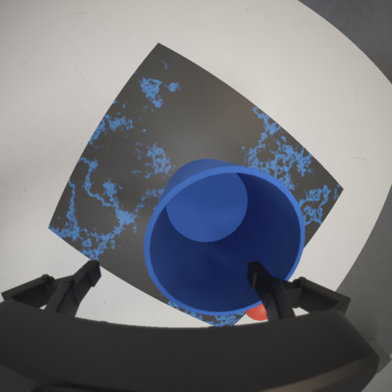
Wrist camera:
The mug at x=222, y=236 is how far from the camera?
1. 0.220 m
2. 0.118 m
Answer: 1.
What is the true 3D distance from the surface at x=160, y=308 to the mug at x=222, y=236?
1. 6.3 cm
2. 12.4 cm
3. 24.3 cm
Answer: 2.
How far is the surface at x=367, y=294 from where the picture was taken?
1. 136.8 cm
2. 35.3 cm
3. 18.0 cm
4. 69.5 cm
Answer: 1.
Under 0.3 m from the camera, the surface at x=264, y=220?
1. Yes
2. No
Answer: 1.
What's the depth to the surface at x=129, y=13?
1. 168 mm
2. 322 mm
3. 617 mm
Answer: 1.
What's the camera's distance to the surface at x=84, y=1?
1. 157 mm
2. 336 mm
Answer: 1.
